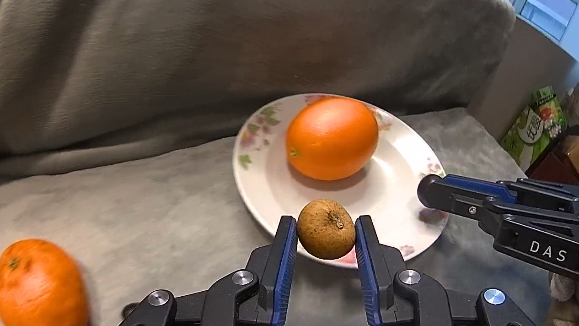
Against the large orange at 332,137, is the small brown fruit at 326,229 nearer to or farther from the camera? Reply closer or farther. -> closer
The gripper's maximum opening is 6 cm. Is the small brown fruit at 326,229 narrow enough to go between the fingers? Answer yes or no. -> yes
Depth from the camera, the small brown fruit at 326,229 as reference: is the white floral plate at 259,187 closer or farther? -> farther
